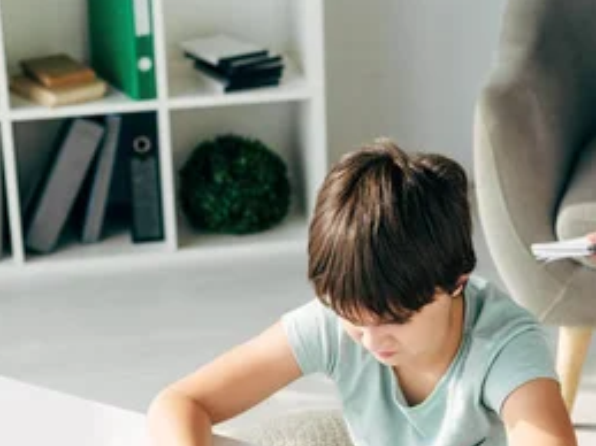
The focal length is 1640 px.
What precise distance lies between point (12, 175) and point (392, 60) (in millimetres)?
852

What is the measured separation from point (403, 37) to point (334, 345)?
72.5 inches

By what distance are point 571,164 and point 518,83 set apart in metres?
0.19

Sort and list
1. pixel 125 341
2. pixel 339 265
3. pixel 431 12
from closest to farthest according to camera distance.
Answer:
1. pixel 339 265
2. pixel 125 341
3. pixel 431 12

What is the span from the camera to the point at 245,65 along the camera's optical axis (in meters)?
3.17

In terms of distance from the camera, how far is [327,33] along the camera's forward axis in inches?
135

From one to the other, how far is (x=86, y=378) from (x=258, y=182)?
0.67 metres

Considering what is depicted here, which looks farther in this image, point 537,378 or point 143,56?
point 143,56

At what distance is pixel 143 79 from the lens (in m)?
3.12

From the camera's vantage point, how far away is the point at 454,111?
3524 millimetres

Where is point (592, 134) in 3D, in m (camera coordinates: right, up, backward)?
(0.50, 0.15, -2.75)

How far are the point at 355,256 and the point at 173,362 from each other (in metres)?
1.37

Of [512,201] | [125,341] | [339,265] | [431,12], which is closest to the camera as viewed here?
[339,265]

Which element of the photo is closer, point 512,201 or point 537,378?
point 537,378

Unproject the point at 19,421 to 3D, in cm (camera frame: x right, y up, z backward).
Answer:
(-29, -21, -171)

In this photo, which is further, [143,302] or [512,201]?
[143,302]

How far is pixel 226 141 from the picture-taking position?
10.9ft

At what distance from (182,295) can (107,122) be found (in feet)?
1.23

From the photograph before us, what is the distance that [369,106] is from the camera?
3504mm

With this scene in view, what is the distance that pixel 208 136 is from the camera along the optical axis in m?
3.47

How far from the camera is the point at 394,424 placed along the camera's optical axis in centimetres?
171

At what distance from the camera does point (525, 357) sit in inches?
63.4

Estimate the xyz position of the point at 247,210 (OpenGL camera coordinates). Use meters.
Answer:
(-0.10, 0.03, -3.26)
